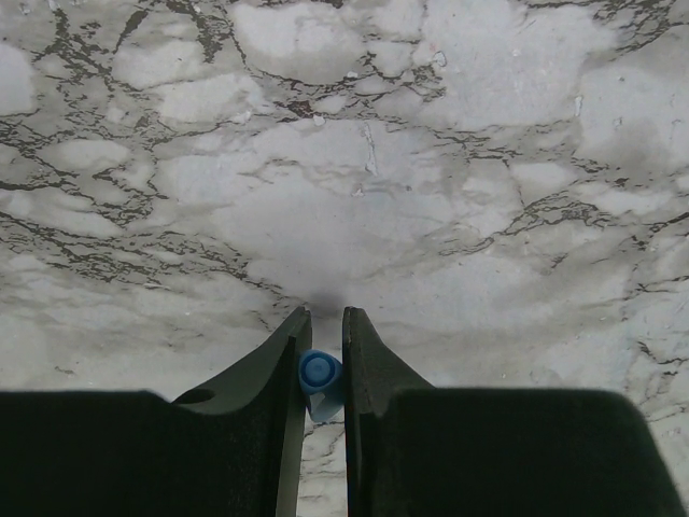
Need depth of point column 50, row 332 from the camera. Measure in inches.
6.0 inches
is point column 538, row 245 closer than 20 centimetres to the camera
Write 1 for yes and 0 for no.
1
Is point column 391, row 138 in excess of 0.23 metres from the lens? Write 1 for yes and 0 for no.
0
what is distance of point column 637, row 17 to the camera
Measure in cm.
13.8 centimetres
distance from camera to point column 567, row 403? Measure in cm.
3.4 centimetres
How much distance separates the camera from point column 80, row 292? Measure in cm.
14.8 centimetres
